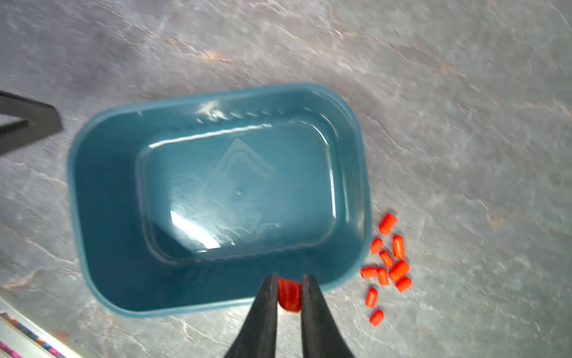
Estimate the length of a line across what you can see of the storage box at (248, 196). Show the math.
True size ≈ 24.2 cm
Edges: (72, 221), (367, 180)
Size in pixels = √((367 − 72)² + (221 − 180)²) = 298 px
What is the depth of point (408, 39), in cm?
23.3
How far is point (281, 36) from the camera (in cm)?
22.8
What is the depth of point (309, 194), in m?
0.23
